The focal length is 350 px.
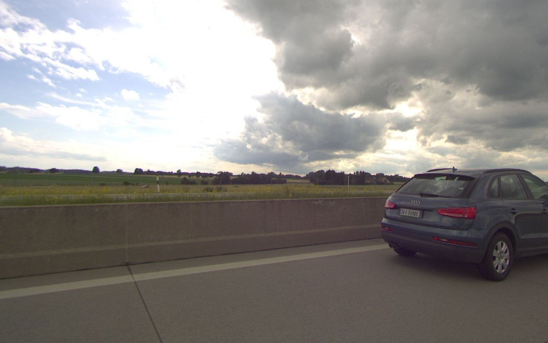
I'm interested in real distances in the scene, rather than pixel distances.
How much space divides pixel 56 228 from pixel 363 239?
4313mm

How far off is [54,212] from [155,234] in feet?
4.72

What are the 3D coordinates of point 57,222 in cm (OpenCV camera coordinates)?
(-313, 70, 510)

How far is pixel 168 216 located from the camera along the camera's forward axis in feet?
19.0

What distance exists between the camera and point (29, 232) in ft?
16.2

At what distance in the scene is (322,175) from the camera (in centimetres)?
401

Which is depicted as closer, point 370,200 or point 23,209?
point 370,200

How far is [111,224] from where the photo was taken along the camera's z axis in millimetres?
5398

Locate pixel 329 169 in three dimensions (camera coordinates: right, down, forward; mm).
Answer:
(689, -30, 4292)

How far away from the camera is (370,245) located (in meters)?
3.65

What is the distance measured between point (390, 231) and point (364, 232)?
355 mm

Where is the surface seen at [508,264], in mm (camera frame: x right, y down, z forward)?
(3388, 1291, 4935)

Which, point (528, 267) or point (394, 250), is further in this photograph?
point (528, 267)

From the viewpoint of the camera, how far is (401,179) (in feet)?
15.2

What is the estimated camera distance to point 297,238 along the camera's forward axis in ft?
12.7

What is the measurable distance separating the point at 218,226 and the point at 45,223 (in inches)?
101

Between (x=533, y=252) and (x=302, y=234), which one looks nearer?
(x=302, y=234)

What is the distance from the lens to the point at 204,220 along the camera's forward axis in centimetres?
611

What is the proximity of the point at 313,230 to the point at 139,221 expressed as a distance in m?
3.26

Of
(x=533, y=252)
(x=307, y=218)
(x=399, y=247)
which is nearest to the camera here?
(x=307, y=218)

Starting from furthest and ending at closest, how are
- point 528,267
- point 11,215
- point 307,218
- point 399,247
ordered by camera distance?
point 528,267
point 11,215
point 399,247
point 307,218

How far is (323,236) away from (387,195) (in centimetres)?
98

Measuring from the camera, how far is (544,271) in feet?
17.2
